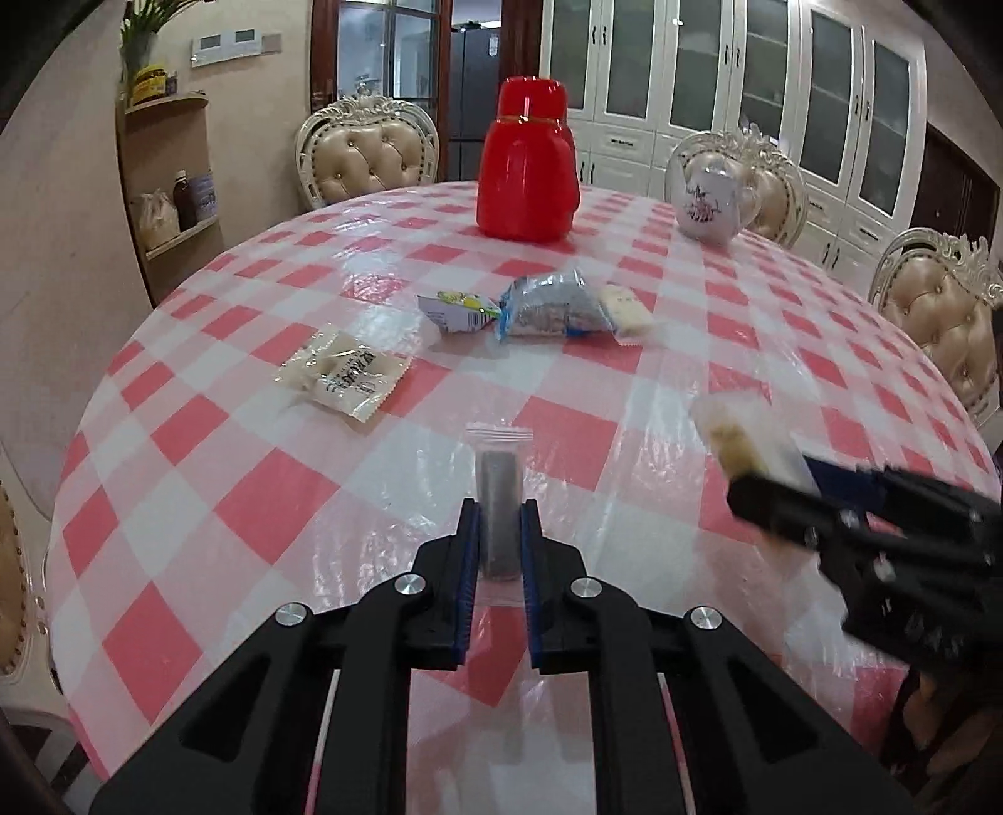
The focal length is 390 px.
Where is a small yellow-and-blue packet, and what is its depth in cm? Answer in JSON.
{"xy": [461, 308], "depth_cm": 26.1}
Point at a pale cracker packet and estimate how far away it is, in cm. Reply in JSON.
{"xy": [623, 308], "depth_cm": 30.0}
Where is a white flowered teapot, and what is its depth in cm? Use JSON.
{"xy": [711, 204], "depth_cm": 52.7}
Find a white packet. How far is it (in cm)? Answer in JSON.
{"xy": [345, 374], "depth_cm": 22.4}
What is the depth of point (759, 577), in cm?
14.5
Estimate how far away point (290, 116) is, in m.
0.835
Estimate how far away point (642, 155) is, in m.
1.730
